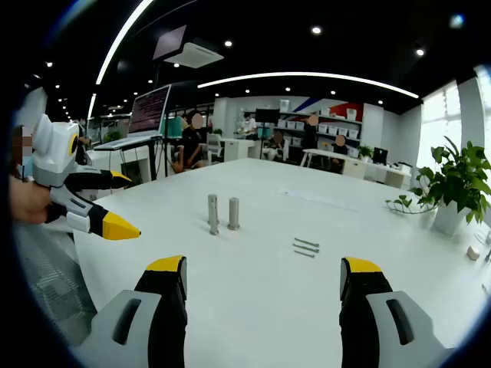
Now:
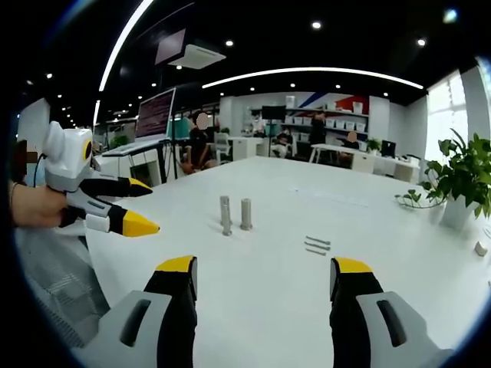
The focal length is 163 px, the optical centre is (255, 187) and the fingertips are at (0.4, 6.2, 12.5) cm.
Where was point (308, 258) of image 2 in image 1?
[297, 260]
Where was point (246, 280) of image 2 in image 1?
[234, 281]
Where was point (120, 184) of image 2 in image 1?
[103, 177]
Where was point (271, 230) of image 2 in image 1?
[259, 231]
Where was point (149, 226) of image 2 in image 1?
[130, 230]
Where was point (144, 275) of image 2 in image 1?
[133, 275]
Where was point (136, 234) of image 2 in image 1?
[116, 237]
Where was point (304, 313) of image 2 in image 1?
[295, 314]
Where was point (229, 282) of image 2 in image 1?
[216, 282]
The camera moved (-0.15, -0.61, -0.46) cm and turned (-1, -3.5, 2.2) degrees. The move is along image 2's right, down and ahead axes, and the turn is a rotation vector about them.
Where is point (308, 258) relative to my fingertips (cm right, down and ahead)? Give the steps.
Same point in image 1: (297, 260)
Lens distortion: too large to triangulate
Depth by eye ≈ 25.0 cm
Right of the camera ≈ 9.0 cm
Down from the camera ≈ 12.2 cm
Offset = (right, down, depth) - fingertips = (9.0, 12.2, 25.0) - (0.4, 6.2, 12.5) = (8.6, 6.0, 12.5) cm
Would the fingertips close on that exact spot? no
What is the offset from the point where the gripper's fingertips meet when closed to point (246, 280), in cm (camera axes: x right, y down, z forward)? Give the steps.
Same point in image 1: (234, 281)
Lens distortion: too large to triangulate
Depth by eye ≈ 20.6 cm
Right of the camera ≈ -1.3 cm
Down from the camera ≈ 13.5 cm
Offset = (right, down, depth) - fingertips = (-1.3, 13.5, 20.6) - (0.4, 6.2, 12.5) = (-1.7, 7.3, 8.1) cm
Would the fingertips close on that exact spot? no
